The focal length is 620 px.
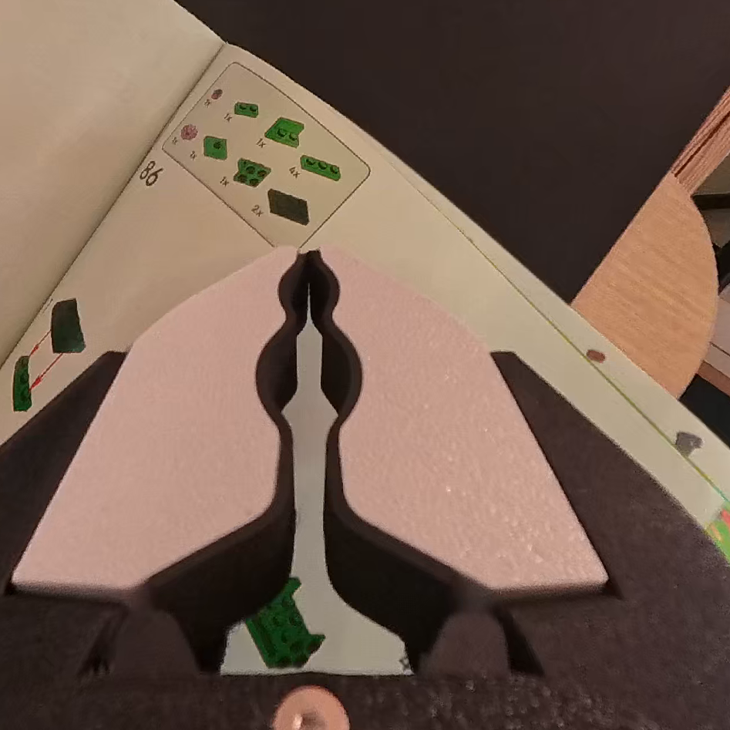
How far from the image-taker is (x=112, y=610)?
0.06 metres

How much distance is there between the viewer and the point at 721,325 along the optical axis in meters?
1.69

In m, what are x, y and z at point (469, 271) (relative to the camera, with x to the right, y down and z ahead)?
(0.026, -0.025, 0.160)

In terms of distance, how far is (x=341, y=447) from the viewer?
81mm

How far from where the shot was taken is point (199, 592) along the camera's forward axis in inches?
2.70

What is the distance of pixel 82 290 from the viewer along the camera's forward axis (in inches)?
6.13

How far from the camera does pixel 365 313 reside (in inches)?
4.10

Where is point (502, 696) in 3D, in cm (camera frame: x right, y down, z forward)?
(1.1, 2.7, 5.7)

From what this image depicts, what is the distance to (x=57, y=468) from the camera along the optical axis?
75 mm

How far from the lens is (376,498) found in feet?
0.25

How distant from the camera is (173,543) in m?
0.07
